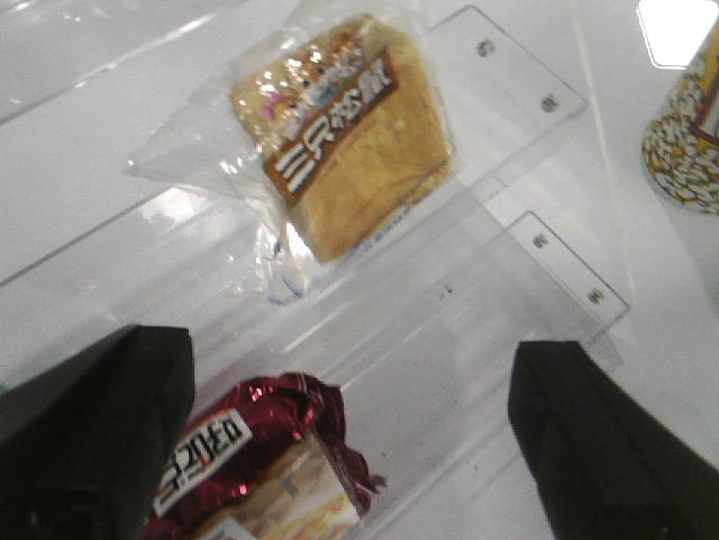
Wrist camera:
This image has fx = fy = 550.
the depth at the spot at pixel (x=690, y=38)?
Depth: 448 mm.

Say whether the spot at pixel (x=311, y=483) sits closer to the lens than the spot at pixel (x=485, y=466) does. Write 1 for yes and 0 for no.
1

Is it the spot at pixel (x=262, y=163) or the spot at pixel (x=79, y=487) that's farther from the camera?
The spot at pixel (x=262, y=163) is farther.

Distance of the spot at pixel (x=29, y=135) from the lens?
393 mm from the camera.

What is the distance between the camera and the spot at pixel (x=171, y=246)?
Maybe 357 mm.

